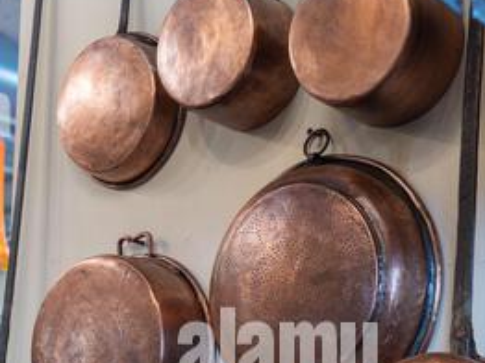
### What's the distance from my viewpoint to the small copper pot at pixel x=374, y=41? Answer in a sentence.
In this image, the depth of the small copper pot at pixel x=374, y=41 is roughly 188.8 cm.

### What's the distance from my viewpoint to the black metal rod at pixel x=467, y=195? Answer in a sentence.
In this image, the depth of the black metal rod at pixel x=467, y=195 is roughly 184.4 cm.

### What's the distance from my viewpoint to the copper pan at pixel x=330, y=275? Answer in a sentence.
In this image, the depth of the copper pan at pixel x=330, y=275 is roughly 195.3 cm.

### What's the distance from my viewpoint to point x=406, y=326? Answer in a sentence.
In this image, the depth of point x=406, y=326 is roughly 192.5 cm.

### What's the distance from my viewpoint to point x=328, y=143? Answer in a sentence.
In this image, the depth of point x=328, y=143 is roughly 206.0 cm.

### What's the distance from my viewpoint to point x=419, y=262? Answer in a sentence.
In this image, the depth of point x=419, y=262 is roughly 193.0 cm.

